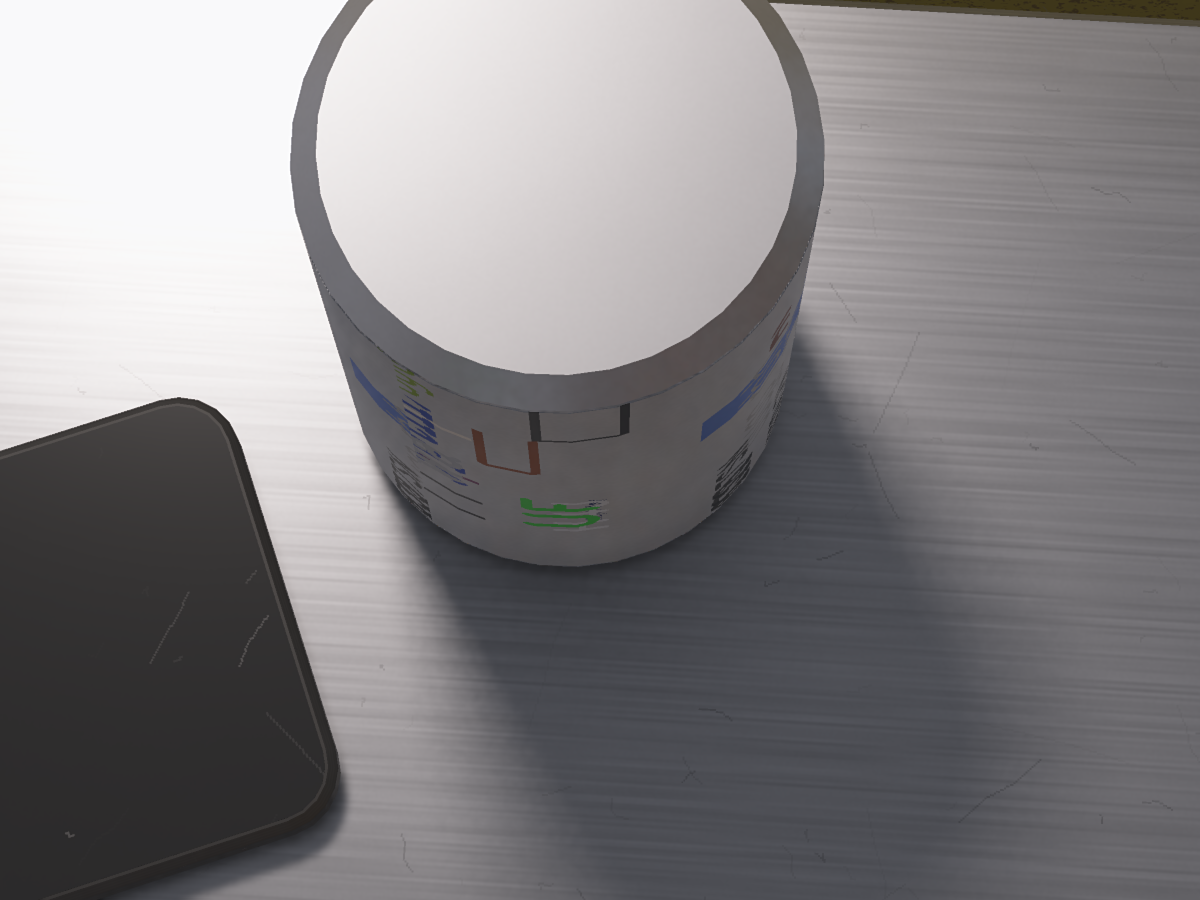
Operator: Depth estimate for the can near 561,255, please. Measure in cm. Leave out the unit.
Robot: 43.8
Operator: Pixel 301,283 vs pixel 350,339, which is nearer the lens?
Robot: pixel 350,339
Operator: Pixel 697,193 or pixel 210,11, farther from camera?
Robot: pixel 210,11
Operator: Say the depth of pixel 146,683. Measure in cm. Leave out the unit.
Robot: 52.8
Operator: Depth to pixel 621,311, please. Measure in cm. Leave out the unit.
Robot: 43.6
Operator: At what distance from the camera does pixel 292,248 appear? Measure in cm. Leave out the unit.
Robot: 55.4
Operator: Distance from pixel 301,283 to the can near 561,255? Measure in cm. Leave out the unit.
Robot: 12.3
